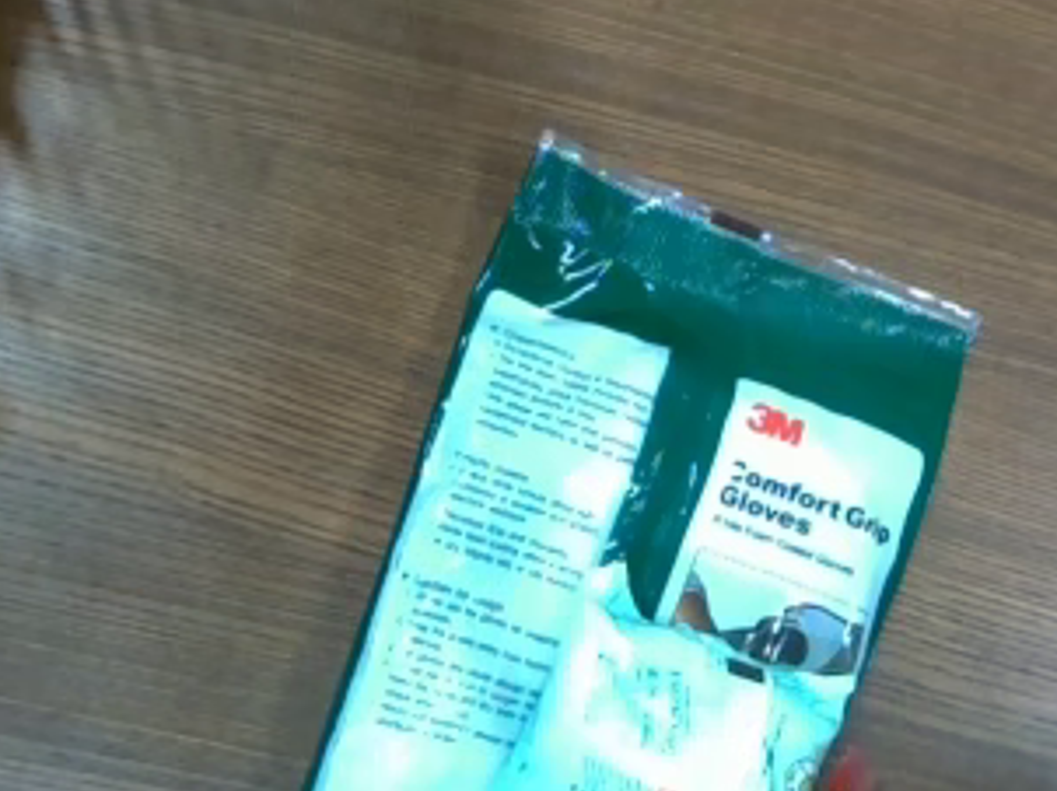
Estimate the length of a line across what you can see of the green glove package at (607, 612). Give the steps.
Physical size ≈ 12.5 cm
Edge pixels: (393, 539), (847, 694)
Apparent size = √((847 - 393)² + (694 - 539)²) = 480 px
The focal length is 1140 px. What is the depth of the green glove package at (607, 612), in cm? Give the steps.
Depth = focal length · physical size / apparent size = 1140 · 12.5 / 480 = 29.7 cm
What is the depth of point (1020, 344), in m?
0.33
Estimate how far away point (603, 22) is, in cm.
33.0
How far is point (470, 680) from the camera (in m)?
0.28
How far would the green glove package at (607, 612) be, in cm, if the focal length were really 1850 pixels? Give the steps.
Depth = focal length · physical size / apparent size = 1850 · 12.5 / 480 = 48.2 cm
